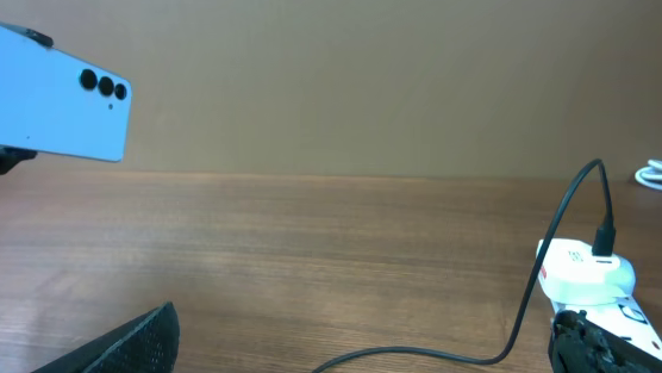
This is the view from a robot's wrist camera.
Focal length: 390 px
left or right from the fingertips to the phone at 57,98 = Left
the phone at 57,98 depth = 26 cm
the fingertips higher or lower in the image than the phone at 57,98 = Lower
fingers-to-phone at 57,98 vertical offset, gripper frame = 2 cm up
